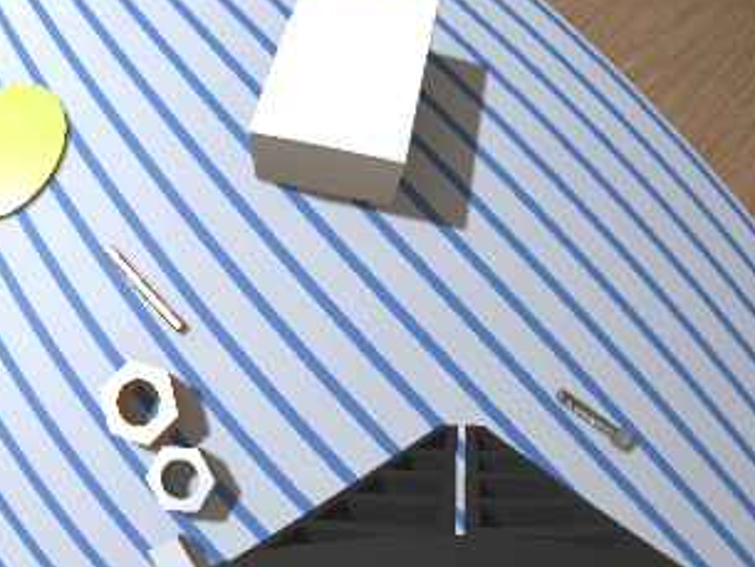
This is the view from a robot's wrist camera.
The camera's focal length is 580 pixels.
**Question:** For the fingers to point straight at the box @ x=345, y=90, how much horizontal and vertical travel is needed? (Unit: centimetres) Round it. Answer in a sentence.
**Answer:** Shift 6 cm left and 7 cm up.

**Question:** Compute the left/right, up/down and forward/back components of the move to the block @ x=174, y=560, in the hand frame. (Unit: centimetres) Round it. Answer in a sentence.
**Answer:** Head 14 cm left, 14 cm down and 10 cm forward.

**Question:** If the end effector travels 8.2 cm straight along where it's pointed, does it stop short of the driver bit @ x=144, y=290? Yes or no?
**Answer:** yes

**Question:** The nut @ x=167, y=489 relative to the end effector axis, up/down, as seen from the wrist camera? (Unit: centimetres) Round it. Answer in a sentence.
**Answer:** The nut @ x=167, y=489 is 11 cm down.

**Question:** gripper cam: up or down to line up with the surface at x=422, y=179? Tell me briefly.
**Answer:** Up.

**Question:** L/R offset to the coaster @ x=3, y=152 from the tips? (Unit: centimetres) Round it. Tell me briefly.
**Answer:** 29 cm left, more or less.

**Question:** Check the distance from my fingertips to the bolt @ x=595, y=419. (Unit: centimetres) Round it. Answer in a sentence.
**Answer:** The fingertips are 24 cm from the bolt @ x=595, y=419.

